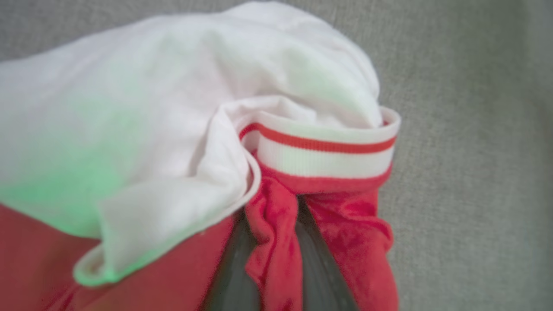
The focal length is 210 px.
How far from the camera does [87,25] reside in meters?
0.078

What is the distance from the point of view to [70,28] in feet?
0.252

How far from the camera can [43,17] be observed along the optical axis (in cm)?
7.6
